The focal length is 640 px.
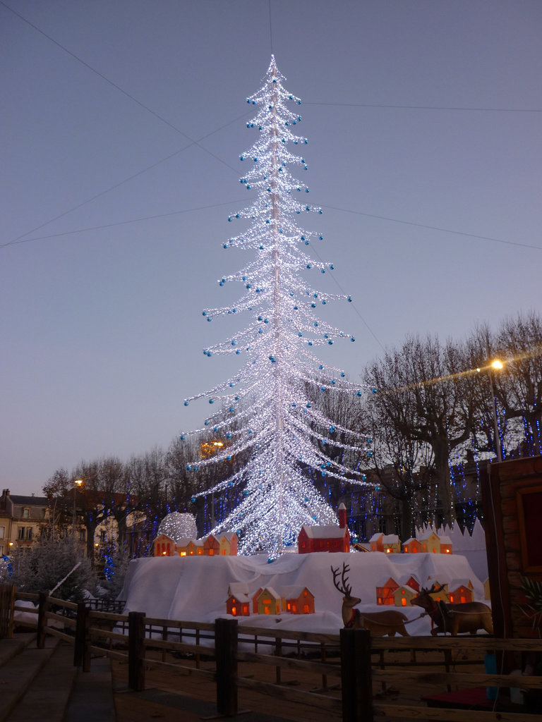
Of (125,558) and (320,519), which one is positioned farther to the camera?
(125,558)

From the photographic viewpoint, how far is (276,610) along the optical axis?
1936 centimetres

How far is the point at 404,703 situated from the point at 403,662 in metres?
4.35

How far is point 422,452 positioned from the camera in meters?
34.8

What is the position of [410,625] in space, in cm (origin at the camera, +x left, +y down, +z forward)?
(-396, 752, 1820)

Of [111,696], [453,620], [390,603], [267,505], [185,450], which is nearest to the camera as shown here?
[111,696]

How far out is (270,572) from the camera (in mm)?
21375

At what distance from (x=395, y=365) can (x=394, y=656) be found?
19301 mm

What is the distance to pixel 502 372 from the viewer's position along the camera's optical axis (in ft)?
99.9

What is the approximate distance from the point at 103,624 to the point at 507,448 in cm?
2010

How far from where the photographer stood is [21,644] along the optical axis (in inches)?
560

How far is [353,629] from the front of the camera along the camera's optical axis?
697 centimetres

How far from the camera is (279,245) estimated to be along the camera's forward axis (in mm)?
25047

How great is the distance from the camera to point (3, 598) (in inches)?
613

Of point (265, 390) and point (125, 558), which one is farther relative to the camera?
point (125, 558)

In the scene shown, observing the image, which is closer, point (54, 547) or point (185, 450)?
point (54, 547)

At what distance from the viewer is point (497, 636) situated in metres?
9.50

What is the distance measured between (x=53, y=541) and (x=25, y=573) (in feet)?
8.35

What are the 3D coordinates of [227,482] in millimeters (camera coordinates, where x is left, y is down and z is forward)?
(1622, 4549, 23953)

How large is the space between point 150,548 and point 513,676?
41550mm

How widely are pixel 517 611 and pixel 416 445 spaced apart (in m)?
26.3

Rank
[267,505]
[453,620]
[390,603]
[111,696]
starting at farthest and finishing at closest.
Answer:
1. [267,505]
2. [390,603]
3. [453,620]
4. [111,696]

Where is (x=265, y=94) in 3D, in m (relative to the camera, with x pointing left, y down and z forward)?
(0.24, -10.75, 25.86)
